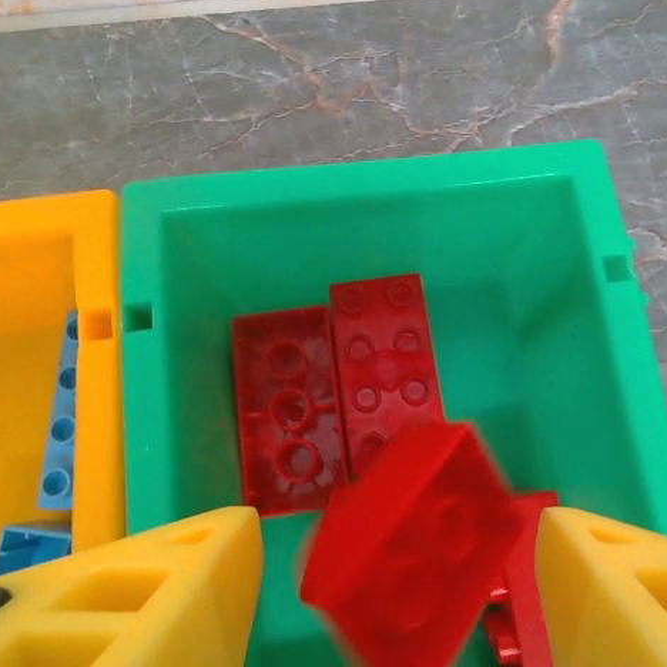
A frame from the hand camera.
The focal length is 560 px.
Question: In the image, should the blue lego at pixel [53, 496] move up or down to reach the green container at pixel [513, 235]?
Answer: Up.

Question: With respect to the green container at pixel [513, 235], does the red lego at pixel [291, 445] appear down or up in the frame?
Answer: Down.

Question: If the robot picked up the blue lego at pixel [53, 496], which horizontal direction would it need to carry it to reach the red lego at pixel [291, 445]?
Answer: Right.

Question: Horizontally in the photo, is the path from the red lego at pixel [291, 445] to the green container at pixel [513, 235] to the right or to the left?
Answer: Right.

